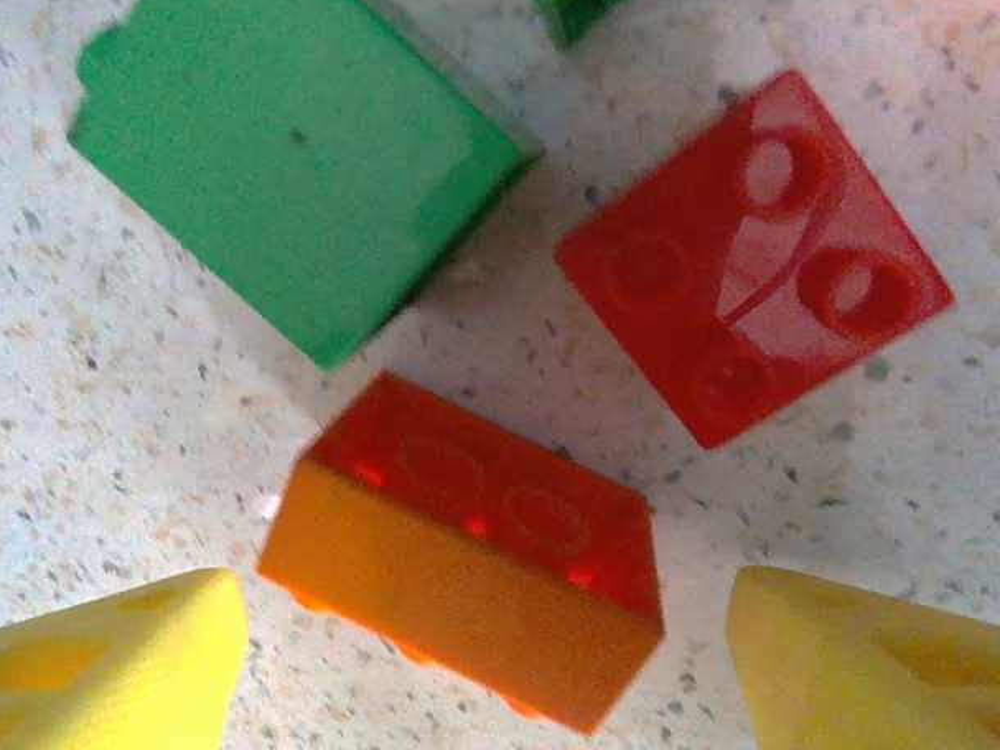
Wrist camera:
If a level laser beam moves downward across the image from its top, which of the orange brick seen at <470, 544> or the red lego seen at <760, 264> does it cross first? Answer: the red lego
To place a cup beside the red lego seen at <760, 264> on the side away from the small green plastic brick seen at <262, 107>, should it go left or right of the red lego seen at <760, 264> in the image? Answer: right
Scanning the image like a line of English text, which would you come to first, the orange brick seen at <470, 544> or the small green plastic brick seen at <262, 107>? Answer: the small green plastic brick
Ranking the objects by how close they appear to the image's bottom edge, closest first, does the red lego seen at <760, 264> rank above the orange brick seen at <470, 544>? Answer: no
Which direction, left or right, should a viewer glance to move from the orange brick seen at <470, 544> over to the red lego seen at <760, 264> in this picture? Answer: right
